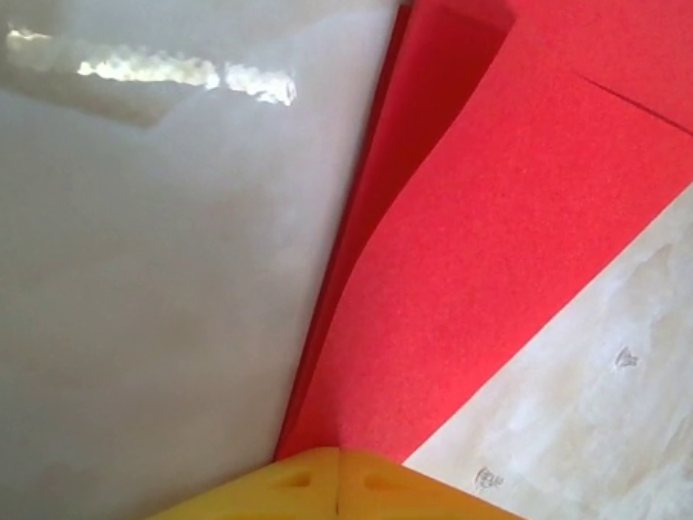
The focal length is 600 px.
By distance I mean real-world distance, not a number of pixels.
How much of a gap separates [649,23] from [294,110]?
74mm

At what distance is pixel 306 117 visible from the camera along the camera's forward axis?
70 mm

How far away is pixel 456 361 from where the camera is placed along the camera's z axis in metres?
0.102

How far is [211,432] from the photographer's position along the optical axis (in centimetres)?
7.7

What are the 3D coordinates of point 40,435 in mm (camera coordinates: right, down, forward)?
(-32, 18, 62)

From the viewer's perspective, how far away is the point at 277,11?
0.063m

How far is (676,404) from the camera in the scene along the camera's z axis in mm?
195

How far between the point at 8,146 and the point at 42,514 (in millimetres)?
41

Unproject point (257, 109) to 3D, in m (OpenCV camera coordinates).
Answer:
(-0.010, -0.016, 0.066)

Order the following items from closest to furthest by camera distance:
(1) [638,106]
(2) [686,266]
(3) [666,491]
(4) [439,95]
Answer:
(4) [439,95] < (1) [638,106] < (2) [686,266] < (3) [666,491]

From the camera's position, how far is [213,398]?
0.075 meters

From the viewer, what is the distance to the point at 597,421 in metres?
0.157

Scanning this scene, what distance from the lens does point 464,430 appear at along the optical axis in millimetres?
116

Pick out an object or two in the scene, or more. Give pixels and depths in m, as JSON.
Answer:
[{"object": "paper", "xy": [540, 164], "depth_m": 0.097}]

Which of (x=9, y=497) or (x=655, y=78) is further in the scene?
(x=655, y=78)

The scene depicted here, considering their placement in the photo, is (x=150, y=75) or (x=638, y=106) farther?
(x=638, y=106)

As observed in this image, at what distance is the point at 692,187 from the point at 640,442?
3.28 inches

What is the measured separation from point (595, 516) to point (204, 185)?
0.171m
